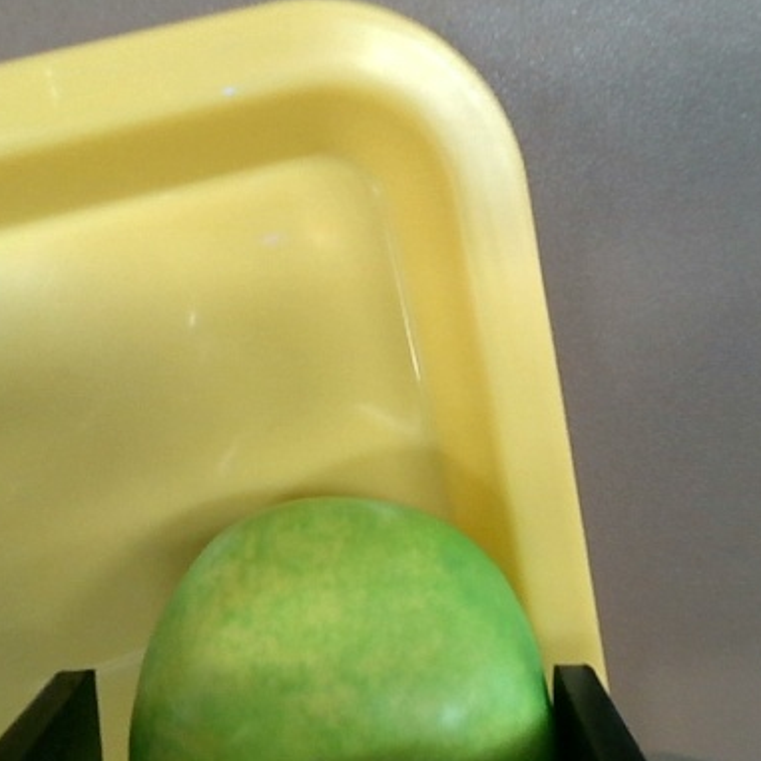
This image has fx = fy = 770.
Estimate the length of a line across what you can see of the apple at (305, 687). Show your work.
Actual span ~ 7.0 cm
Edges: (138, 687), (544, 687)
Span in the image = 544 - 138 = 406 px
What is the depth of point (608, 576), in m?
0.196
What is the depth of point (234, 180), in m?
0.158
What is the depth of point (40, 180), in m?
0.141
